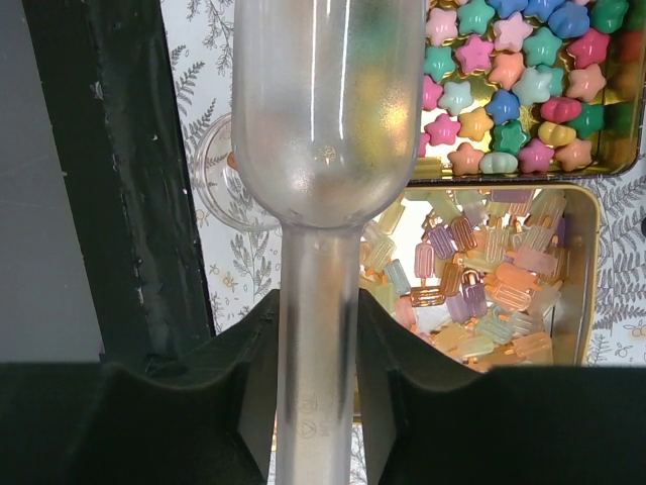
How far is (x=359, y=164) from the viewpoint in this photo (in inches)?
4.62

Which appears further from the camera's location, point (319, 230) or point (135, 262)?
point (135, 262)

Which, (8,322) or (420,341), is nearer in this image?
(420,341)

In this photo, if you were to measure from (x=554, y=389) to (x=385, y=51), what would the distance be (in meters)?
0.11

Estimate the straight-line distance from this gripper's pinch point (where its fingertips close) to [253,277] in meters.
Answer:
0.21

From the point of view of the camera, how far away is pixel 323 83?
0.11 metres

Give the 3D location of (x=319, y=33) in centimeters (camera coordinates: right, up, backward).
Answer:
(-0.1, 6.0, -11.1)

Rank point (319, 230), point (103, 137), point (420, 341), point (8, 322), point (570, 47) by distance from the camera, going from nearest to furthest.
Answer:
point (420, 341)
point (319, 230)
point (570, 47)
point (103, 137)
point (8, 322)

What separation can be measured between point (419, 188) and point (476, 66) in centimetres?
9.4

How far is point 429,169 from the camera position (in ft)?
0.96

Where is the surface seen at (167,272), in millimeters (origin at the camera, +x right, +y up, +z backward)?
(-144, -23, -365)

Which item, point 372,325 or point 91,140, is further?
point 91,140

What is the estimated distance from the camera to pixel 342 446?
0.13m

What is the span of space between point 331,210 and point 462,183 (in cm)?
15.8

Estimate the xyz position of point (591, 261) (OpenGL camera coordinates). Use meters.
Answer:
(0.171, -0.009, -0.249)

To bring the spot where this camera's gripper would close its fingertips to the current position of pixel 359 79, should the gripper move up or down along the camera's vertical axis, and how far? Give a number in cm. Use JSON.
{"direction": "up", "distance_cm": 6.7}

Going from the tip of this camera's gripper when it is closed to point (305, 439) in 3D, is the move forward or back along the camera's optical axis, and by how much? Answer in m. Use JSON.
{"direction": "back", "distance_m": 0.020}

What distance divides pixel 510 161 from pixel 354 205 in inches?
7.79

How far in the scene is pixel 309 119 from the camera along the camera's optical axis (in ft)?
0.38

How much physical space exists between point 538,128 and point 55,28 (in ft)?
1.27

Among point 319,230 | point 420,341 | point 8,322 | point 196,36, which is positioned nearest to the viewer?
point 420,341

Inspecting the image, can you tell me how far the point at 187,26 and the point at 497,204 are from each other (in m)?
0.27

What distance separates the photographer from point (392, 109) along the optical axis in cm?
11.7

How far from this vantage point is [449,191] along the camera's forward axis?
29.3 centimetres

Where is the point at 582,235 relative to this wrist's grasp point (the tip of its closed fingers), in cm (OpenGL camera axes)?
(17.3, 2.6, -11.1)

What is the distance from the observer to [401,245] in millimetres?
311

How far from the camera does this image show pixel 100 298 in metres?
0.38
